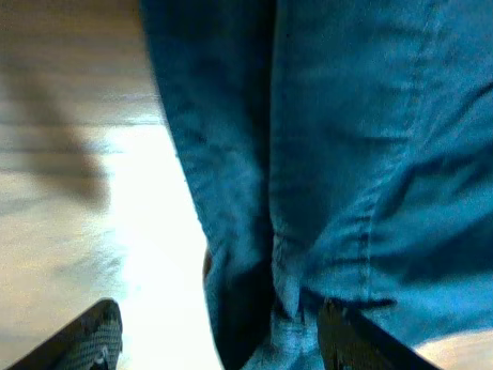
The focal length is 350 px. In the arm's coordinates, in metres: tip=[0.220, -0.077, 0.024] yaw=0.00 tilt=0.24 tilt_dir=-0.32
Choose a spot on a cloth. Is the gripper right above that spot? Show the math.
Cloth: pixel (361, 110)
Spot straight below the gripper: (194, 234)
Gap right in the image ≈ 0.054 m
Gap up in the image ≈ 0.045 m
Image right, in the arm's axes = (cos(yaw), sin(yaw)) = (cos(0.00), sin(0.00)) = (1.000, 0.000)
Image up, in the arm's axes = (-sin(yaw), cos(yaw)) = (0.000, 1.000)
Move = gap right · image right + gap up · image up = 0.054 · (1.000, 0.000) + 0.045 · (0.000, 1.000) = (0.054, 0.045) m
Goal = tip + move = (0.220, -0.077) + (0.054, 0.045) = (0.274, -0.032) m
Distance to move = √(0.054² + 0.045²) = 0.070 m
Lined up (within 0.02 m)? 0.070 ≥ 0.02, so no
